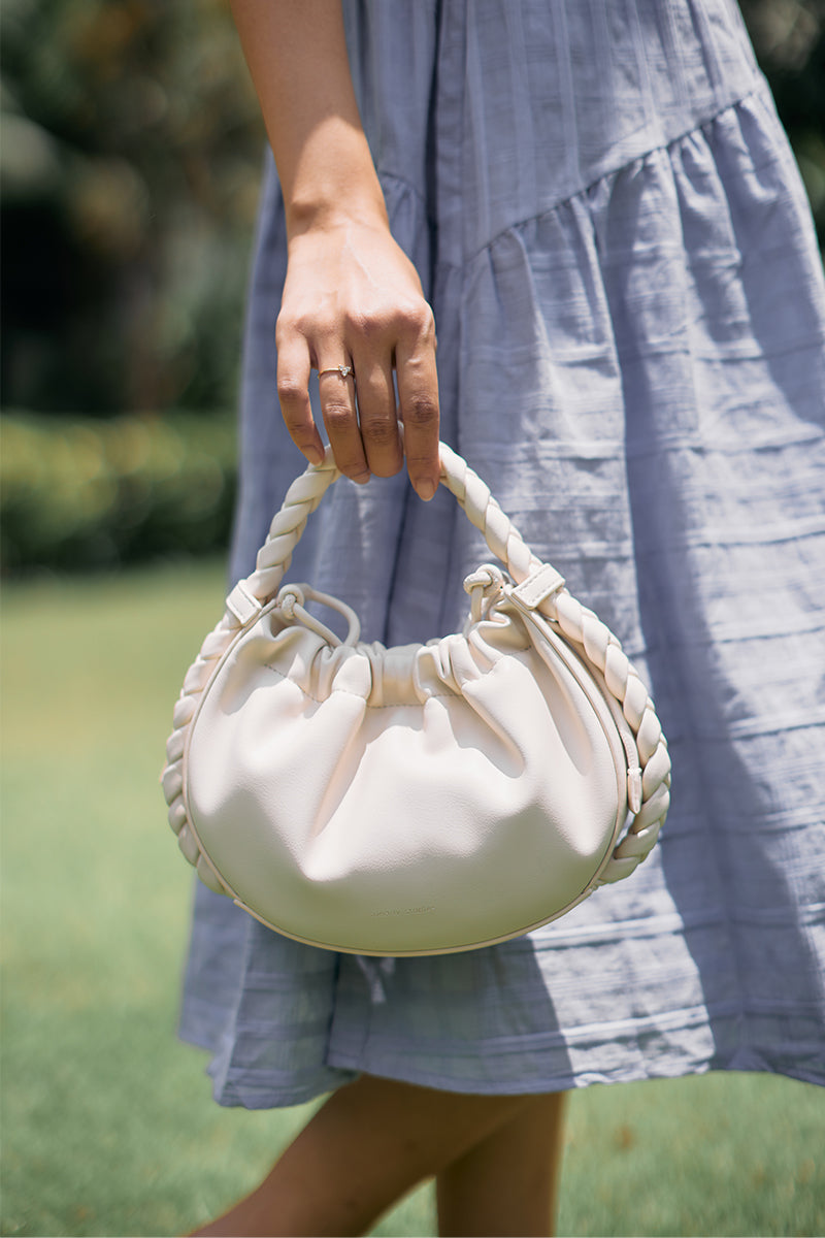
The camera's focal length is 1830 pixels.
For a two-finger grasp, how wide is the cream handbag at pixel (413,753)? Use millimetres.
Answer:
Maybe 300 millimetres.
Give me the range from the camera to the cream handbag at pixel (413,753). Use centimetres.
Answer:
Somewhere near 109.6 centimetres.
